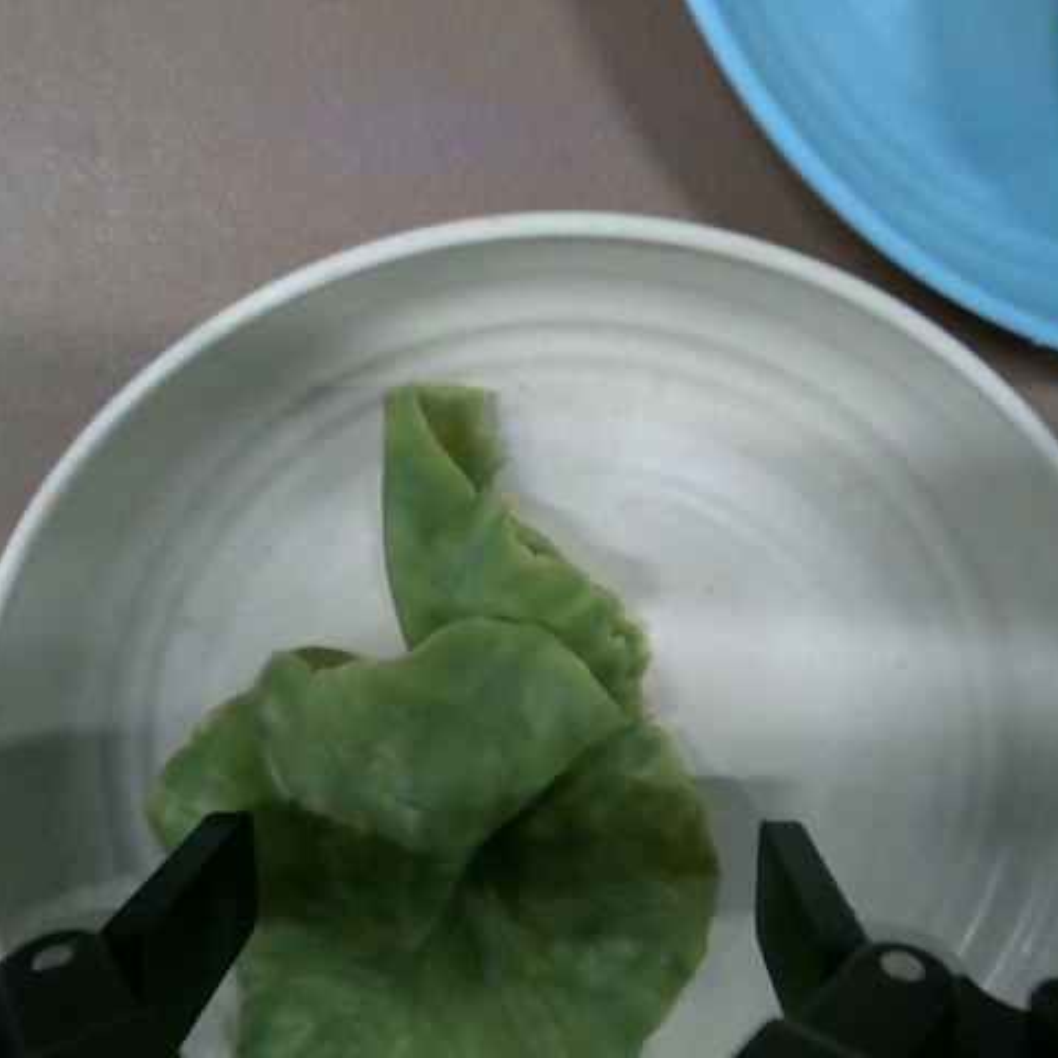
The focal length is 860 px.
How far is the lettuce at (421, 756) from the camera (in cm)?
15.1
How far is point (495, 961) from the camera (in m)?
0.153
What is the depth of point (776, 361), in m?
0.135
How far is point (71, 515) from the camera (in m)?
0.129
